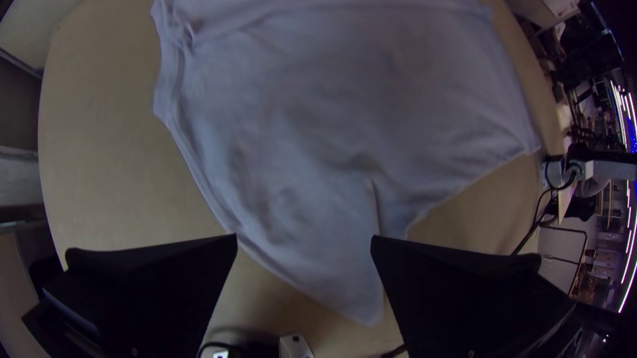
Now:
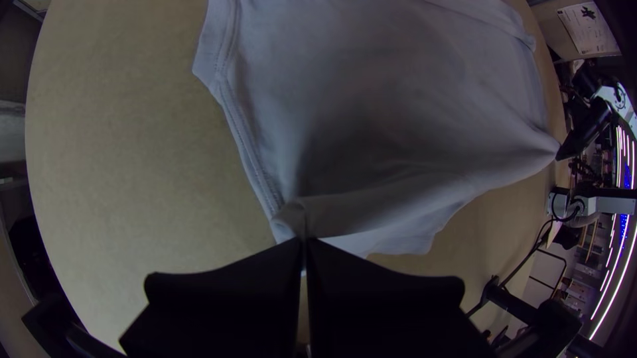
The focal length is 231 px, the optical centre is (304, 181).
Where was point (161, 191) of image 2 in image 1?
[145, 206]
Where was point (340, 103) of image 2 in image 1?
[269, 119]
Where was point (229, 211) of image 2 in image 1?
[194, 217]
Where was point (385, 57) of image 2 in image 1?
[308, 70]
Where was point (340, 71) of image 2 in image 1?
[267, 93]
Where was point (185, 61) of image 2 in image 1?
[154, 106]
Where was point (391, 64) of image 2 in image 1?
[314, 75]
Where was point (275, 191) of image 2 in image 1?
[224, 196]
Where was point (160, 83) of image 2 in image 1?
[139, 125]
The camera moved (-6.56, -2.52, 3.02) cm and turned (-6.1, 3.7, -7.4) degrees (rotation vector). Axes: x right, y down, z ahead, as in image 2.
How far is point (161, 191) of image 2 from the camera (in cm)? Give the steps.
Match in image 1: (145, 206)
Lens distortion: too large to triangulate
Estimated depth ≈ 15.8 cm
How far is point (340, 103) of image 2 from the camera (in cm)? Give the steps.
Match in image 1: (269, 119)
Lens distortion: small
Without the rotation = (269, 119) rotated by (6.1, -3.7, 7.4) degrees = (262, 86)
Shift in x = 262 - 340 = -78 px
Pixels from centre = 262 - 304 = -42 px
Depth = (focal length * move right - pixels from centre * move ahead) / shift = (231 * (-6.56) - (-42) * 3.02) / (-78) = (-1515.36 - (-126.84)) / (-78) = -1388.52 / (-78) = 17.8 cm
